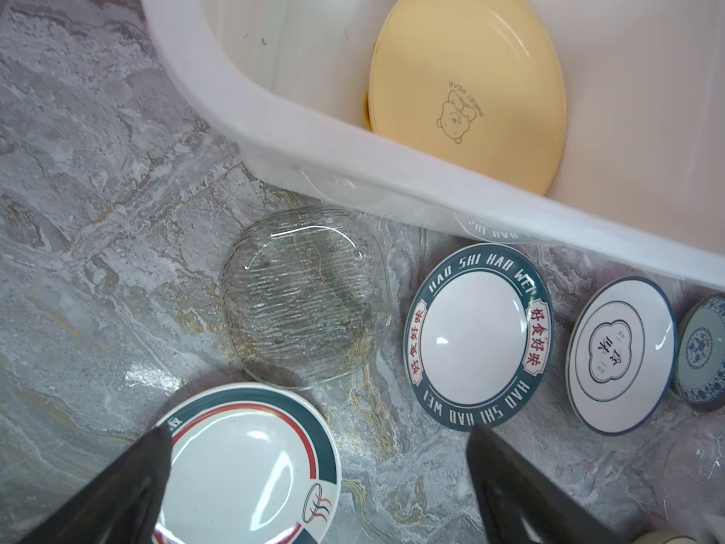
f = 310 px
From the wrist camera, does the yellow plate at pixel [466, 93] show up left or right of the gripper?
Right.

What is the fingertip distance to the lettered plate at pixel [478, 329] in cm? Round it. Spell it out.
Twenty-nine centimetres.

